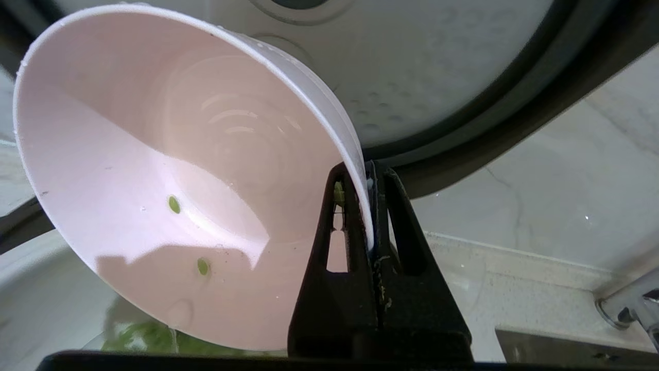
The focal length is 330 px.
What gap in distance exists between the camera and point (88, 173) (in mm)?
165

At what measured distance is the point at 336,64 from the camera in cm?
30.6

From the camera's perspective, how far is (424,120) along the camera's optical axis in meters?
0.328

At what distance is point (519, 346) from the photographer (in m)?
0.428

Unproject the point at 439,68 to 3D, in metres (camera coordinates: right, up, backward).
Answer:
(0.098, 0.106, -0.298)

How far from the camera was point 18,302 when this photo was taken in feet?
1.018

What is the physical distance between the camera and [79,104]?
6.00 inches

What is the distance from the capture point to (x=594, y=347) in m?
0.469

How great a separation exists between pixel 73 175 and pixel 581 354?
23.83 inches

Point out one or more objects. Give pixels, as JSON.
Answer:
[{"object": "bowl", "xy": [170, 196]}]

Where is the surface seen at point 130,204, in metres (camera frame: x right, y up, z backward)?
(-0.108, -0.010, -0.179)

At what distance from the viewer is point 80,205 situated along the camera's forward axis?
163 mm

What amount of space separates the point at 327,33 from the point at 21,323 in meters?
0.381

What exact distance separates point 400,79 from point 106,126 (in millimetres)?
238
